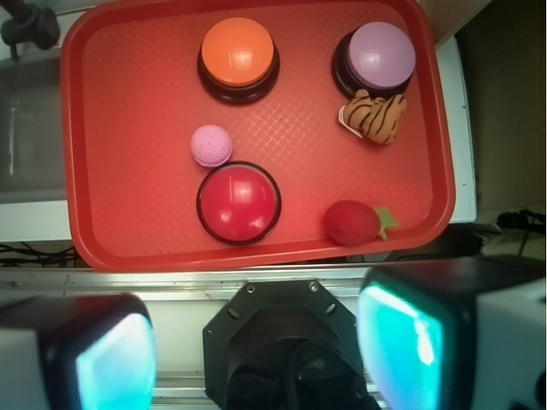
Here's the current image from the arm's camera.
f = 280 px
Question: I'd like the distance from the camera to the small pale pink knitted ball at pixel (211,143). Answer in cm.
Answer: 27.5 centimetres

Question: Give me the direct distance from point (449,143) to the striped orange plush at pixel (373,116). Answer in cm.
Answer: 10.5 centimetres

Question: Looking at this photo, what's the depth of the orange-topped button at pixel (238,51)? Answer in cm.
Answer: 27.4 centimetres

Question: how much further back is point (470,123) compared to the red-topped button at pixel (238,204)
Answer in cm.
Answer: 5.2 centimetres

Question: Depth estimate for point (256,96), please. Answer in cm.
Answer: 30.3 centimetres

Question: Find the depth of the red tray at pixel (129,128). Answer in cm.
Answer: 30.8 centimetres

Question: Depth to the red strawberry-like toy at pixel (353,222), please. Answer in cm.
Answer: 27.9 centimetres

